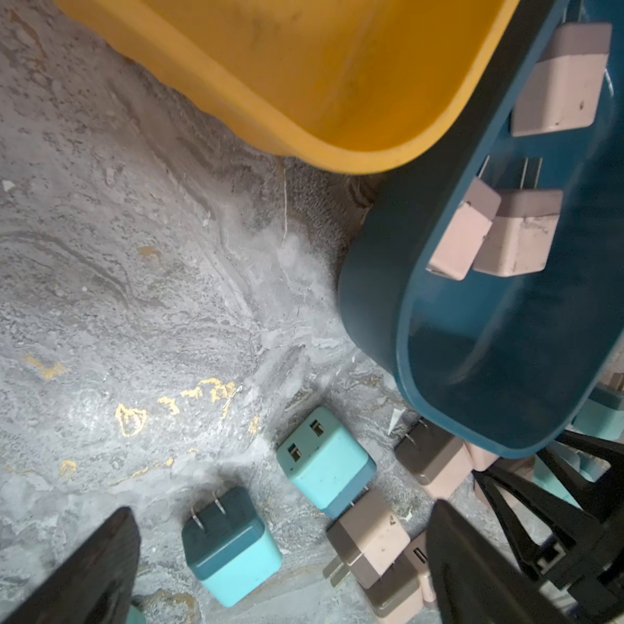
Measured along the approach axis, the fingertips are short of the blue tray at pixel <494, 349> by 0.144 m.
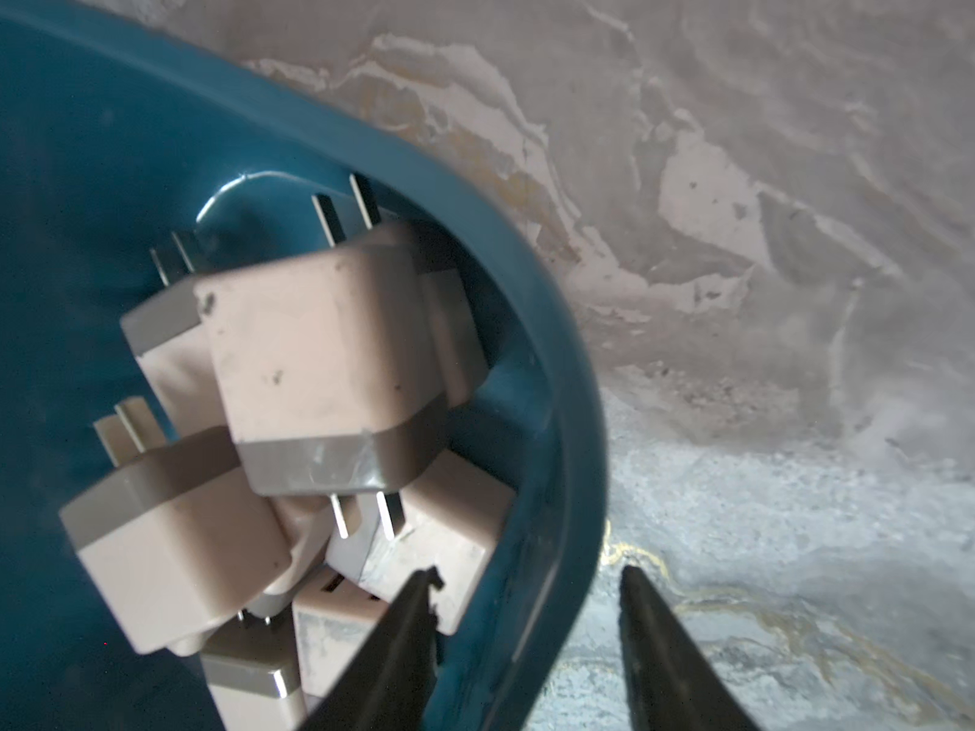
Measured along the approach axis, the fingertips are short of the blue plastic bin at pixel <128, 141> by 0.053 m.
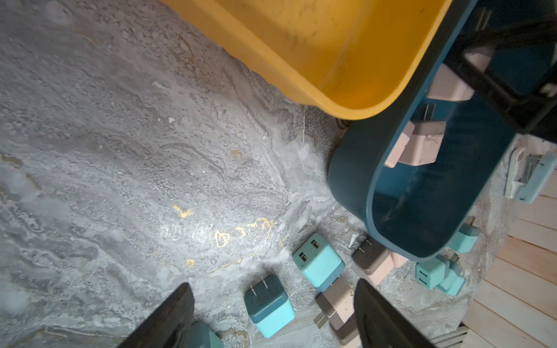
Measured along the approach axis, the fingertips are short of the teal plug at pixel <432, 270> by 0.156 m.
